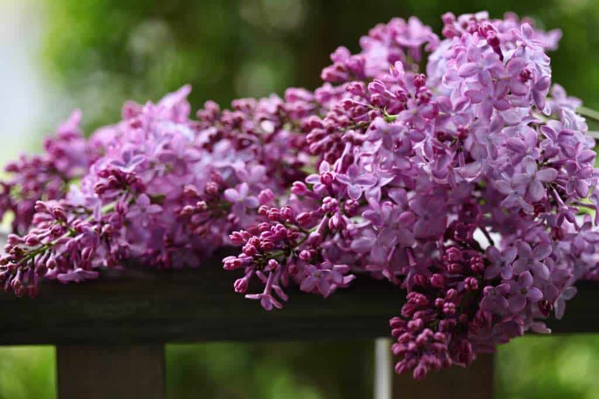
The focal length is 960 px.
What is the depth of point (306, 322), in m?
0.43
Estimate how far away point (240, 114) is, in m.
0.46
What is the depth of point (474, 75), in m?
0.37
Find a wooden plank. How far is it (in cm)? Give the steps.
Position in the image: (110, 371)
Endpoints: (56, 370), (164, 372)
Size in the image = √((164 - 56)² + (372 - 370)²) = 108 px
Physical size ≈ 5.0 cm
Distance = focal length × physical size / size in the image = 960 × 5.0 / 108 = 44.4 cm
